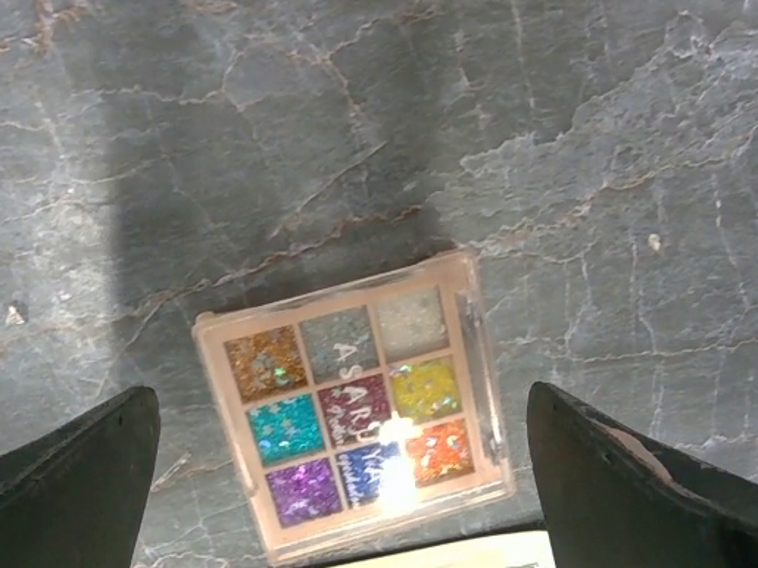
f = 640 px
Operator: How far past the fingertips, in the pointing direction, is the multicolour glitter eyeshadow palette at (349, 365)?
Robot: 0.017 meters
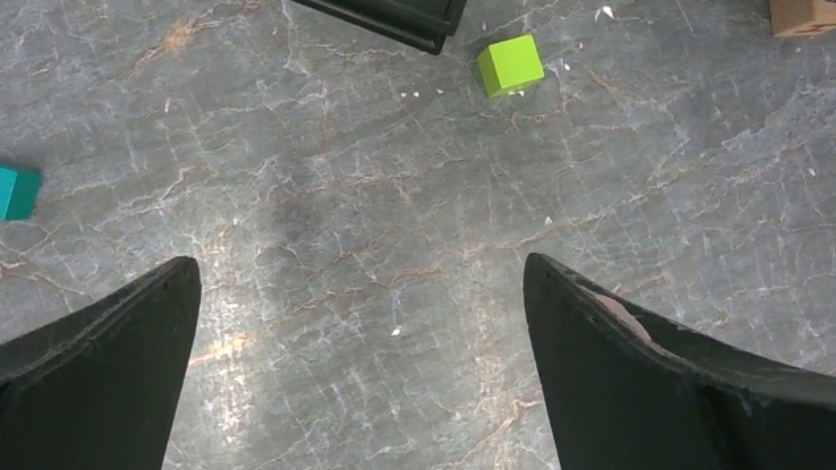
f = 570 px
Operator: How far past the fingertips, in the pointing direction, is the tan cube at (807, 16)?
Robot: 0.197 meters
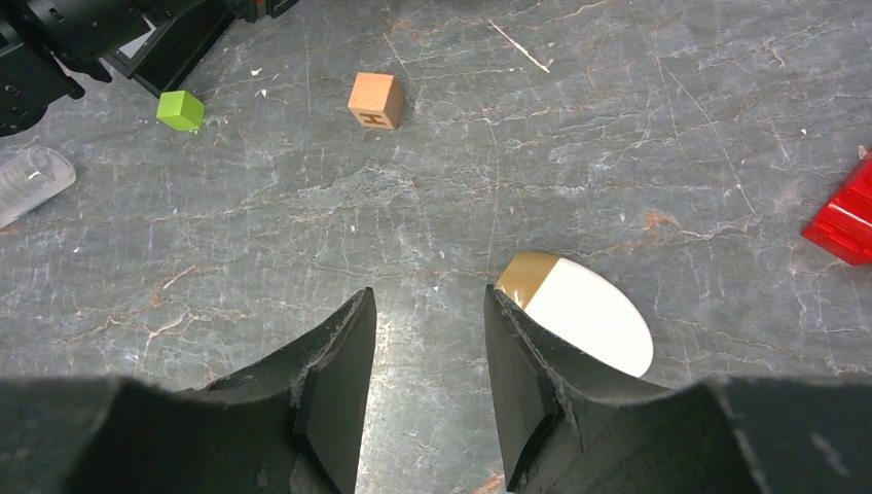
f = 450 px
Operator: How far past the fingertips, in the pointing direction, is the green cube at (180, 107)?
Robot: 0.248 meters
